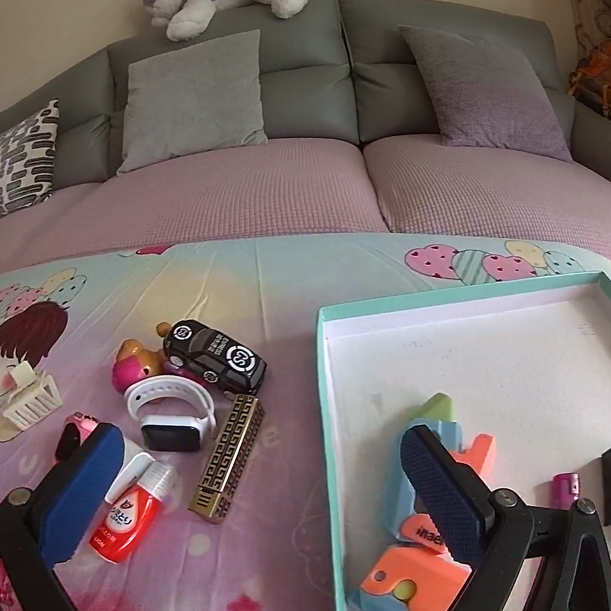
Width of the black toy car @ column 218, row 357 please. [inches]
~1.4 in.
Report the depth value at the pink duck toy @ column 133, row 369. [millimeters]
~219 mm.
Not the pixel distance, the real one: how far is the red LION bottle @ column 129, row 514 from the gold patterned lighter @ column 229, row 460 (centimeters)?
~7.0 cm.
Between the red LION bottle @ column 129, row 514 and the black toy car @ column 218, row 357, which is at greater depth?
The black toy car.
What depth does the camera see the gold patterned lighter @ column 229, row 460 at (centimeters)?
~17.7 cm.
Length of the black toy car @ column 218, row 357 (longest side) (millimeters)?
~73 mm.
